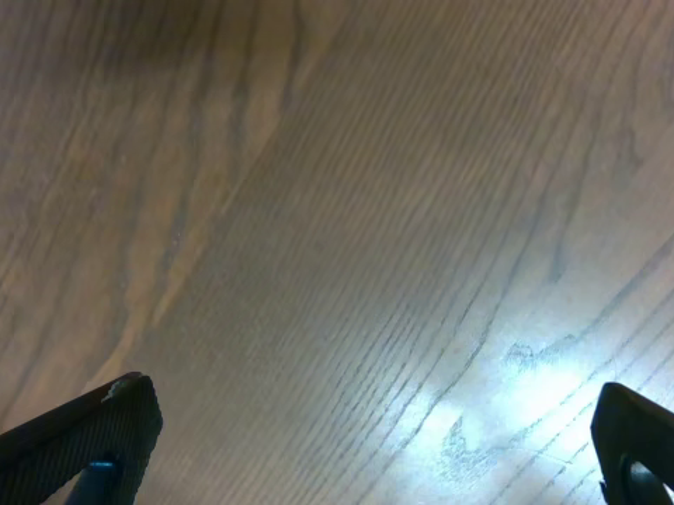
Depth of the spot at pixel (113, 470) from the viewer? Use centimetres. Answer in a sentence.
It's roughly 8.7 cm from the lens.
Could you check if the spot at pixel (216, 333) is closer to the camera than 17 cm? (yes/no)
no
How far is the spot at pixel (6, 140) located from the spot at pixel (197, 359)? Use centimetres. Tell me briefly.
Roughly 15.4 cm in a straight line.
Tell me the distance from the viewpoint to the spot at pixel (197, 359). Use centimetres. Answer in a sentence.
I'd estimate 26.7 cm.
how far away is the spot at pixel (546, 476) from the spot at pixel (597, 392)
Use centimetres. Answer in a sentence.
It comes to 6.1 cm.
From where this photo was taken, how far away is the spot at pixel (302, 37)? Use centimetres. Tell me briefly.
Estimated at 23.6 cm.
